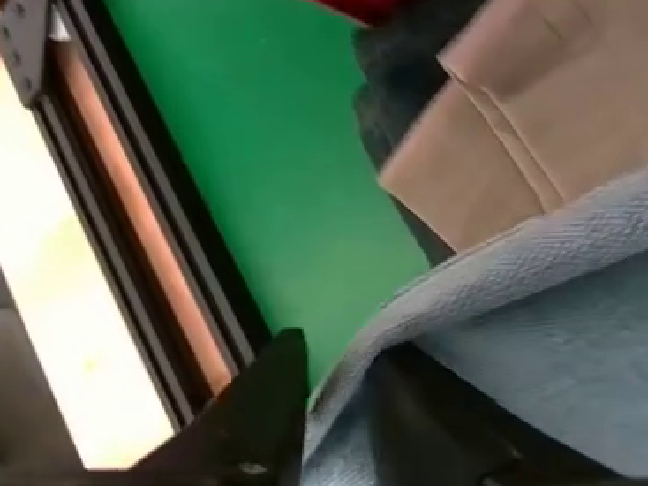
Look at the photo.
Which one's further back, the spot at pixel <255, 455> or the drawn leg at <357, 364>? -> The drawn leg at <357, 364>, I'd say.
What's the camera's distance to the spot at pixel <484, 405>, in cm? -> Roughly 7.5 centimetres.
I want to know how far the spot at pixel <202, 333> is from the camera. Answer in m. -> I'd estimate 0.301 metres.
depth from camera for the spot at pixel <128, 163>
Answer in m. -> Roughly 0.315 metres.
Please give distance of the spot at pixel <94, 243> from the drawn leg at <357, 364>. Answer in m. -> It comes to 0.265 metres.
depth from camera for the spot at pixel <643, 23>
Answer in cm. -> Roughly 13.1 centimetres.
